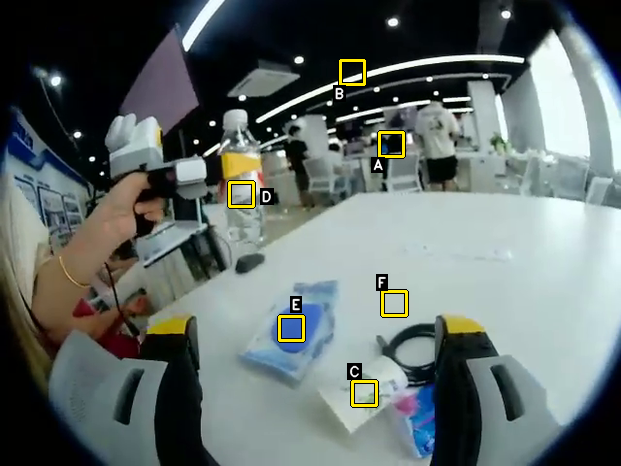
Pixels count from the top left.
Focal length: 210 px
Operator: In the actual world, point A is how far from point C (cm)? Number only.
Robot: 271.6
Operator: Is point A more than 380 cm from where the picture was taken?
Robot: Nope
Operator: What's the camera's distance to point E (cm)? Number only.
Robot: 31.3
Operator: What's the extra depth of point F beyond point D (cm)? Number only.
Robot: 9.5
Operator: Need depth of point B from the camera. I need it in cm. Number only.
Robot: 327.6
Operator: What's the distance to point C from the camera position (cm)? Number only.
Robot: 14.2
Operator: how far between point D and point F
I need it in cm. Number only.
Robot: 30.0
